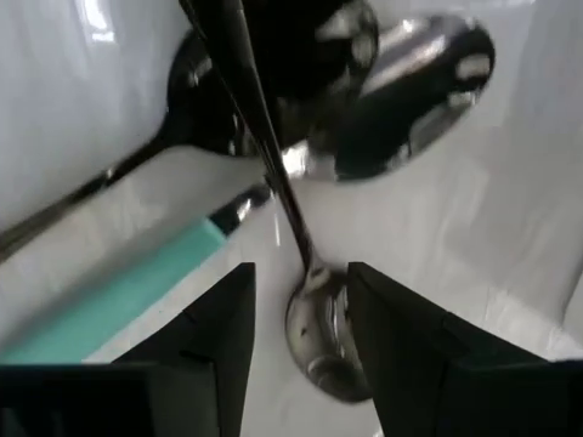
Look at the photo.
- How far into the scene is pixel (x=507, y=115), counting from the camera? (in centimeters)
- ~13.6 cm
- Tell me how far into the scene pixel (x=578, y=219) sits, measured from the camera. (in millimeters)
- ~156 mm
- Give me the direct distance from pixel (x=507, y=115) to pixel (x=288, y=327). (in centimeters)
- ~10.6 cm
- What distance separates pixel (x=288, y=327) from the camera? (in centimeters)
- ~14.8 cm
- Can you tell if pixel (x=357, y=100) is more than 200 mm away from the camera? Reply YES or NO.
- NO
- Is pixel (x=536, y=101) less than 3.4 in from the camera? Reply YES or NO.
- NO
